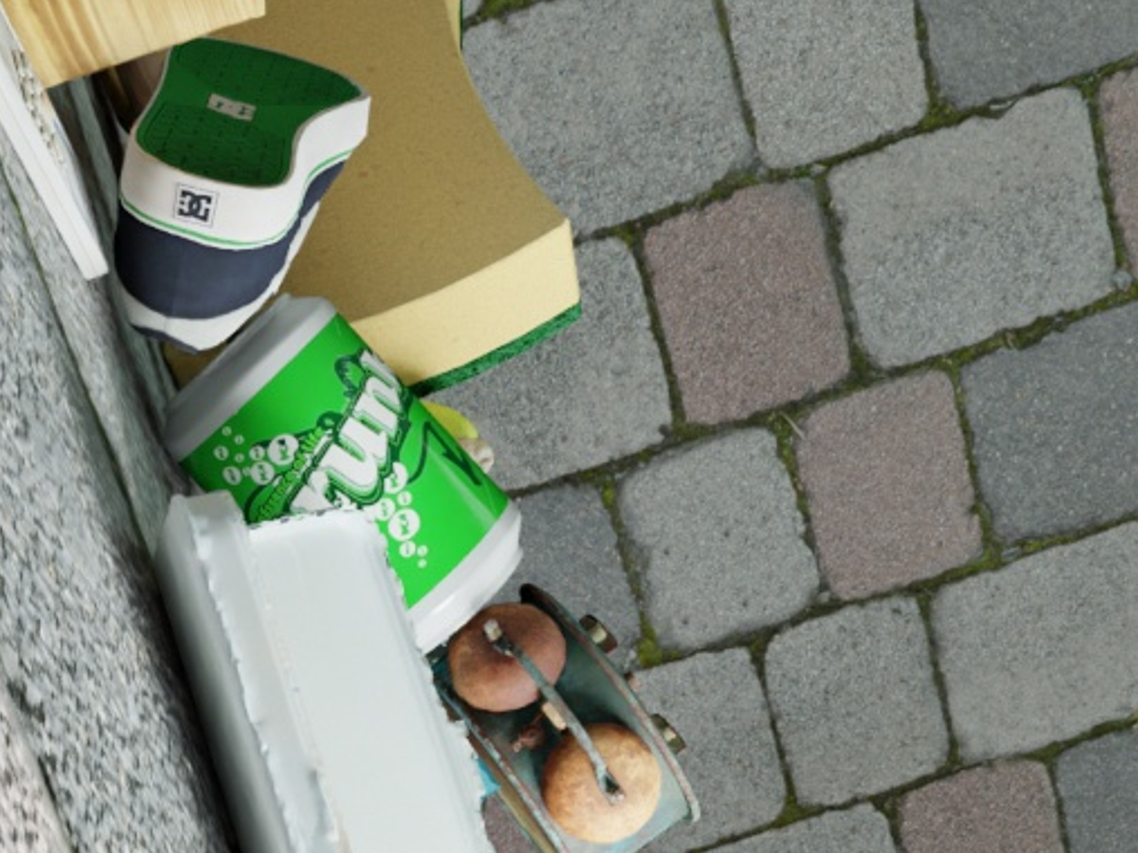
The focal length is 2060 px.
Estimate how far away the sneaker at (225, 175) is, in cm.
81.9
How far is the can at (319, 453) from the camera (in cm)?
82.3
